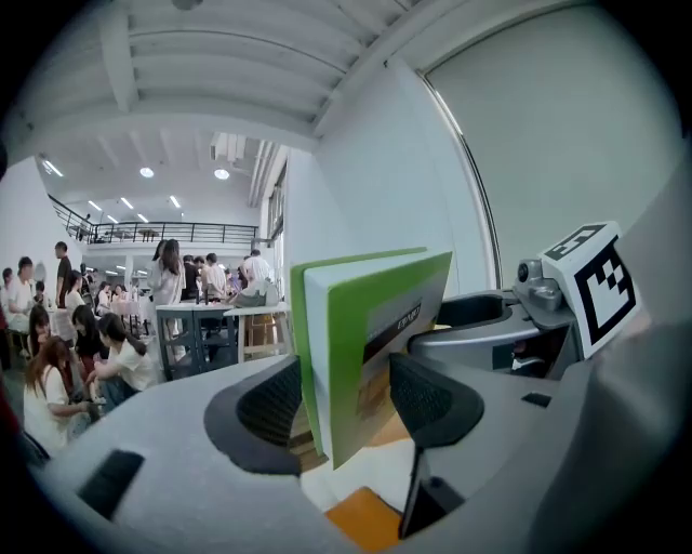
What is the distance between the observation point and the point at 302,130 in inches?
48.45

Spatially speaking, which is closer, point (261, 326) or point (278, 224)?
point (261, 326)

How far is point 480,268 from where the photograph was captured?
0.434 m

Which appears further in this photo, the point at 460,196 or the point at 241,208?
the point at 241,208

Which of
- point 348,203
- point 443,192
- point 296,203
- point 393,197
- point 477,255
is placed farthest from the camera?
point 296,203

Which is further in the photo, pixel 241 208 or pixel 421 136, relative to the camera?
pixel 241 208

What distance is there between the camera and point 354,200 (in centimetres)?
97.6

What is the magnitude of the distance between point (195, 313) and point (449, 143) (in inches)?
83.05

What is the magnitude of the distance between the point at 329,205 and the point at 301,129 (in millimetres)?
895

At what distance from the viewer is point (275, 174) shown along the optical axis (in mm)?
4075

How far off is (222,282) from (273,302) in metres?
1.789

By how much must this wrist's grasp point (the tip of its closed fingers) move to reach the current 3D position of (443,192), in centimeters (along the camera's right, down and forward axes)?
(35.9, -36.4, 40.7)

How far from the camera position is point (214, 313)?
127.6cm

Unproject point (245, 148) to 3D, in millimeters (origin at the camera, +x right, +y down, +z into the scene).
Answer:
(-2770, -3522, 3435)

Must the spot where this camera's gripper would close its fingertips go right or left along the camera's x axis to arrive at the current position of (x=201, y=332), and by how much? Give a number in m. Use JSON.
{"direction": "left", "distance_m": 1.362}

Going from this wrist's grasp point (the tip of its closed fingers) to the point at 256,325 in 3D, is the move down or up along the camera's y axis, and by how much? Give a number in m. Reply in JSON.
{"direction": "down", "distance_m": 0.607}

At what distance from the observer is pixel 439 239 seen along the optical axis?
0.552 metres

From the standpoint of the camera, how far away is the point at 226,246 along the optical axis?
466.8cm

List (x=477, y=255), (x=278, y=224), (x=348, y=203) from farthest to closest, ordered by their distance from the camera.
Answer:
(x=278, y=224) > (x=348, y=203) > (x=477, y=255)

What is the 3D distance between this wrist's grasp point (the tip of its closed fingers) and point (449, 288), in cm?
55.4

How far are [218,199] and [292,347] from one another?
5.765 meters

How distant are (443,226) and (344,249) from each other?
0.654 m

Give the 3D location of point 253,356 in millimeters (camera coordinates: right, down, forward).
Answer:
(-1234, 1093, 1885)

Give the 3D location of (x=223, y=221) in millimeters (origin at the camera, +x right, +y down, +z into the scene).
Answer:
(-4045, -1786, 4511)

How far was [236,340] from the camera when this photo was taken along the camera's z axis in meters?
1.381

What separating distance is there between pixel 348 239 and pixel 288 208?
1.634 m

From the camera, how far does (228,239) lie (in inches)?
185.19
